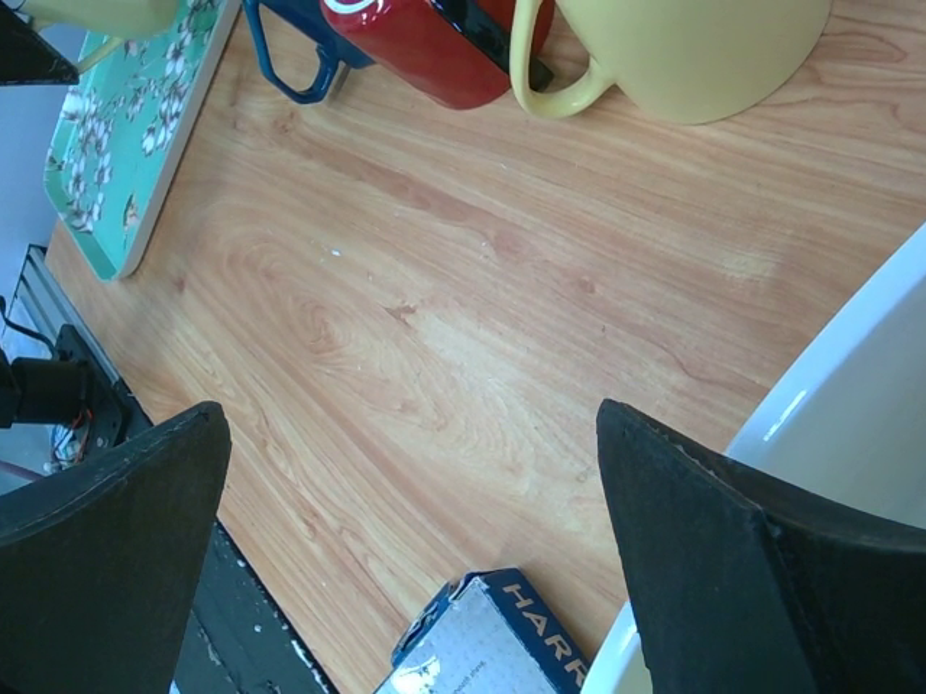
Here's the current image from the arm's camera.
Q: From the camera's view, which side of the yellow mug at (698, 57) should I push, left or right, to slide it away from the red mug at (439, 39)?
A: Left.
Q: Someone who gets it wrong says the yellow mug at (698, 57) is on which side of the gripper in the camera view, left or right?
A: Left.
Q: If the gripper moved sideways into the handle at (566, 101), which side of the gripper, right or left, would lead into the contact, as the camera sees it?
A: Right.
